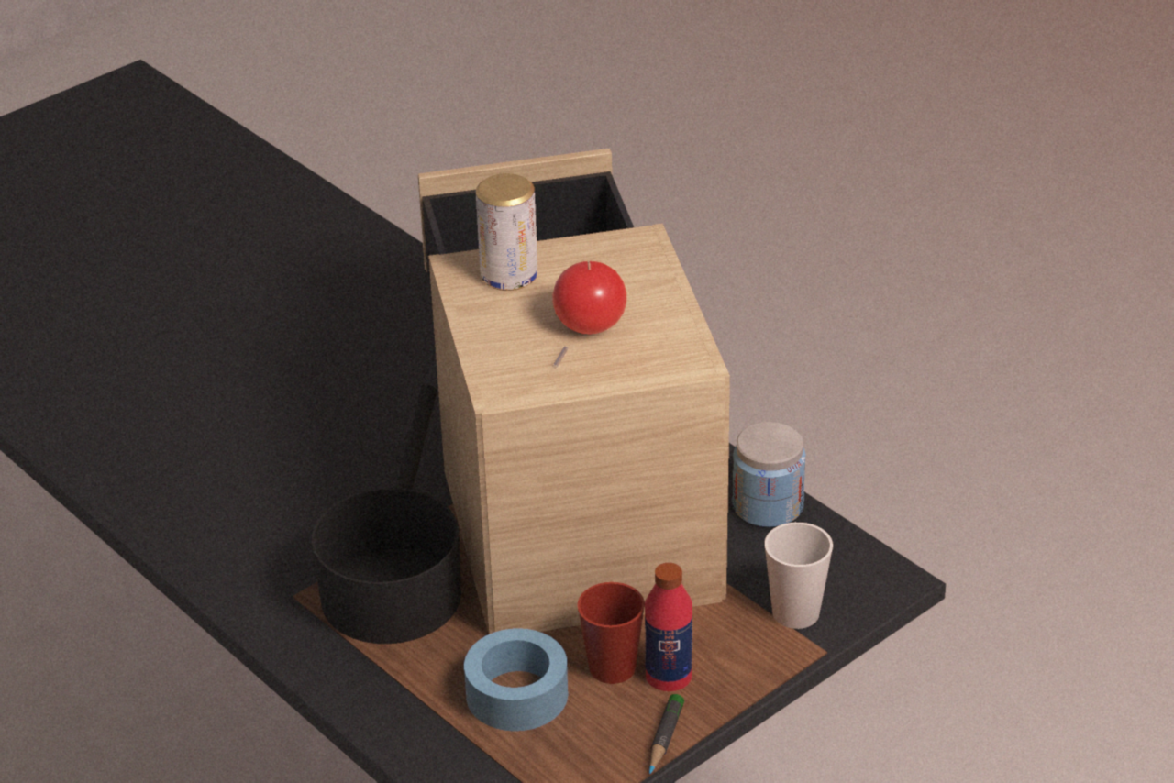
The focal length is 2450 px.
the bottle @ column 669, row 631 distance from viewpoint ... 2.69 metres
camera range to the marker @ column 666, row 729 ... 2.68 metres
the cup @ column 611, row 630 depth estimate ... 2.70 metres
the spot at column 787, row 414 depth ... 4.45 metres
